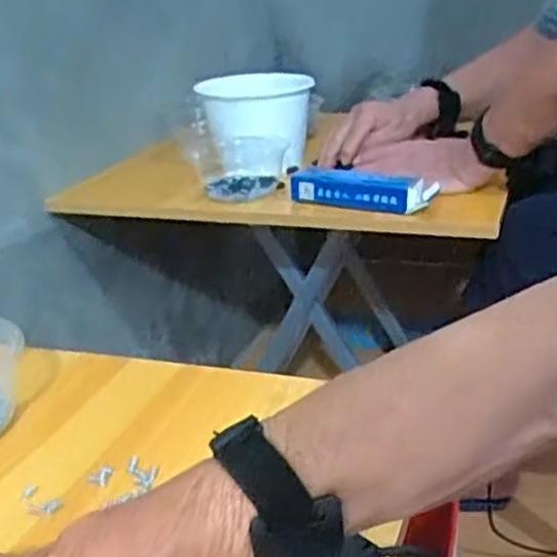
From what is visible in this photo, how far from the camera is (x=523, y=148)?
0.837 m

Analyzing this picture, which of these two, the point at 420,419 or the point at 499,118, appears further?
the point at 499,118

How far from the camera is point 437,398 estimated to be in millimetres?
270

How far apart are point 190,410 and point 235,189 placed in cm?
49.5

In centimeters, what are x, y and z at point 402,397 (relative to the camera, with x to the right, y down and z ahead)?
(4.6, 4.4, 27.5)

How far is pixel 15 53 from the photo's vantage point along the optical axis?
946 mm

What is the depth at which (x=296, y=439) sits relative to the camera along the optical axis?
0.282 metres

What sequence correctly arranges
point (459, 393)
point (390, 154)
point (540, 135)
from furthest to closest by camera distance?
point (390, 154) > point (540, 135) > point (459, 393)

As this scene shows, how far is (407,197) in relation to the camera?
85.6 centimetres

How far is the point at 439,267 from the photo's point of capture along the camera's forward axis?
4.353 ft

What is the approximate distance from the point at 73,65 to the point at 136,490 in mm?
727

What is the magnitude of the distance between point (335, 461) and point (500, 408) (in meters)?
0.065

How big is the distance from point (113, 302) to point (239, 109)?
13.32 inches

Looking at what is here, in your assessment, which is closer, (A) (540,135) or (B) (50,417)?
(B) (50,417)

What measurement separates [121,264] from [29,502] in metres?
0.732

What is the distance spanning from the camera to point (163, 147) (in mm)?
1126

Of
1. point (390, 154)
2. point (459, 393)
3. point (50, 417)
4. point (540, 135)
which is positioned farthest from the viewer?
point (390, 154)

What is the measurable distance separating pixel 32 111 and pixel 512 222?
583 mm

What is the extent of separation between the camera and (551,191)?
2.833ft

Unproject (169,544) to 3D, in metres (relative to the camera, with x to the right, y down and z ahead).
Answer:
(-0.039, 0.095, 0.264)

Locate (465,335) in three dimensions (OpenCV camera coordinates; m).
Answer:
(0.072, 0.023, 0.289)

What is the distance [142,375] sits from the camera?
0.562m
